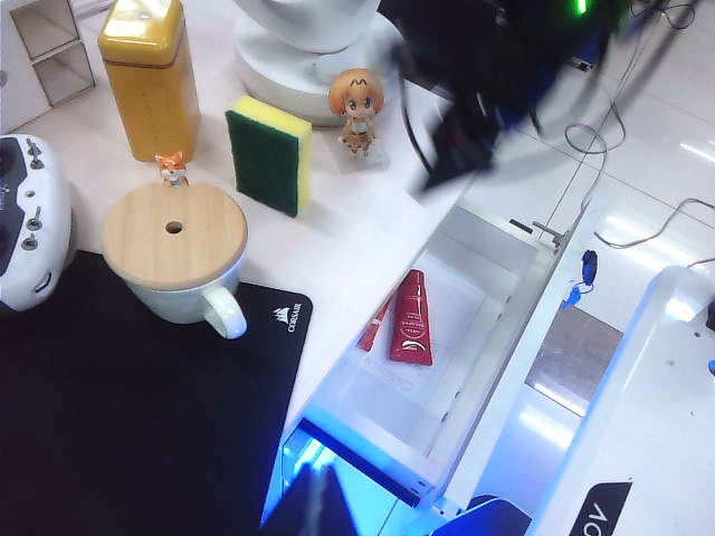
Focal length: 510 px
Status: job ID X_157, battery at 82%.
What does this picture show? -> It shows a white desk with various small items on top and an open drawer beneath it.
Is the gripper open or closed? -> I can't tell, because the gripper's jaws aren't clearly visible in this photo.
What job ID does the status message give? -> X_157
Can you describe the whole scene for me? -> A white desk holds a black mat, a pale mug with a wooden lid, a yellow container, a green and yellow sponge and a couple of small figurines. Below the desktop, an open white drawer has red packaging inside. A blurry dark object hangs over the desk edge, and a shiny tiled floor with cables is visible on the right.
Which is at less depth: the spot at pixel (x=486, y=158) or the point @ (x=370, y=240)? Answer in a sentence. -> The spot at pixel (x=486, y=158) is nearer the lens.
